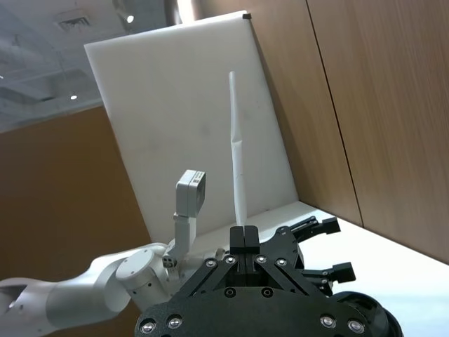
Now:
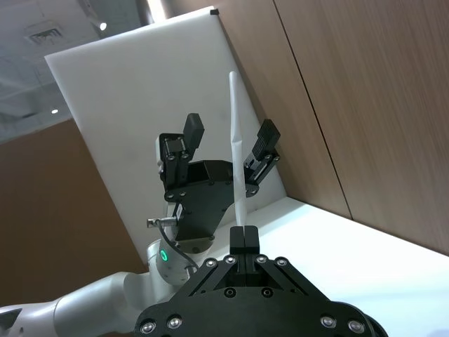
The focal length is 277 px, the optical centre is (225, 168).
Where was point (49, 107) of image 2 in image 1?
[68, 92]
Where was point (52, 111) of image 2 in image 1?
[71, 97]
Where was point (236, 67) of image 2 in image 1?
[262, 70]
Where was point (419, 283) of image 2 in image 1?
[426, 289]
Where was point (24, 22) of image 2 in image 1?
[56, 9]
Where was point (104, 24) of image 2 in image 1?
[131, 17]
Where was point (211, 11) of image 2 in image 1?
[244, 15]
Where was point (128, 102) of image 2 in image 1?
[156, 95]
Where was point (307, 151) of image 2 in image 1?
[325, 158]
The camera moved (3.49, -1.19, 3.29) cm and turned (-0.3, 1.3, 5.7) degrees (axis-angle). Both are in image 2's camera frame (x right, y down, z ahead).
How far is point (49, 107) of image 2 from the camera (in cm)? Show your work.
In image 1: (68, 92)
Lens distortion: small
Without the rotation = (68, 92) rotated by (0.3, -1.3, -5.7) degrees = (52, 106)
Disparity in x = 52 − 49 = 3 px, too small to triangulate
Depth ≈ 374.8 cm
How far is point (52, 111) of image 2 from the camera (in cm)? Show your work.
In image 1: (71, 97)
Lens distortion: small
Without the rotation = (71, 97) rotated by (0.3, -1.3, -5.7) degrees = (56, 111)
Disparity in x = 56 − 52 = 4 px, too small to triangulate
Depth ≈ 388.2 cm
